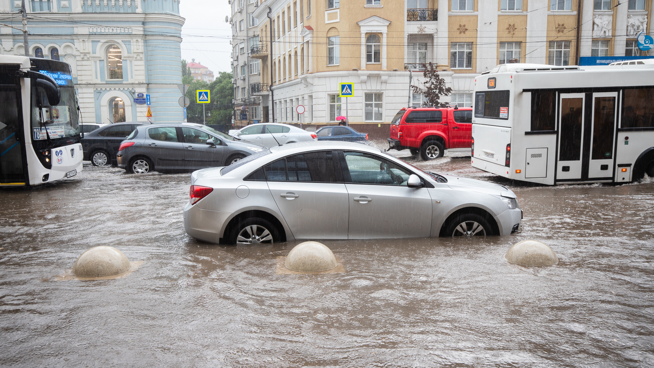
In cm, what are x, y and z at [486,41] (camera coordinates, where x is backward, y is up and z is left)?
(-3416, 946, -1062)

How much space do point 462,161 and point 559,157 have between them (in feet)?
23.6

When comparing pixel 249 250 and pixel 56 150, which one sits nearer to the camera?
pixel 249 250

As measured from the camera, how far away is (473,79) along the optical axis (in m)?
34.3

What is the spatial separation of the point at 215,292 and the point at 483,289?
2.64 metres

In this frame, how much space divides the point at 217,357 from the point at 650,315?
3635 millimetres

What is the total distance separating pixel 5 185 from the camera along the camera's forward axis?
1221 cm

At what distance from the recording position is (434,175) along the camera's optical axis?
695 centimetres

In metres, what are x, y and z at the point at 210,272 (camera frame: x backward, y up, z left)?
(-5.70, -0.99, 1.29)

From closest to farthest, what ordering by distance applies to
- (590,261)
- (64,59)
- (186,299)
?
(186,299) < (590,261) < (64,59)

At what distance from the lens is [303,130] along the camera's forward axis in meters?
20.3

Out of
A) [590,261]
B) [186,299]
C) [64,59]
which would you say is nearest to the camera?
[186,299]

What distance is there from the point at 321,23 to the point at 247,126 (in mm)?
16712

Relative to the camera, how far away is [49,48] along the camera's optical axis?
33.8 metres

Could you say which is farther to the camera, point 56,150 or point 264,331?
point 56,150

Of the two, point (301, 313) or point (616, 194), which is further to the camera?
point (616, 194)

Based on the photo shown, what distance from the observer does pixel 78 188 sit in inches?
509

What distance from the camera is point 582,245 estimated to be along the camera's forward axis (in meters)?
6.81

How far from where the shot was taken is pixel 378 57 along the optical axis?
34031 millimetres

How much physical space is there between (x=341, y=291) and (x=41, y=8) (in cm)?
3665

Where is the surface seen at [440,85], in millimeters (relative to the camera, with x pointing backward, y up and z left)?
(-31062, 5987, -6873)

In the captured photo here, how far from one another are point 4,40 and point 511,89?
33972 millimetres

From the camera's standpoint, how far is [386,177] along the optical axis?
21.4 ft
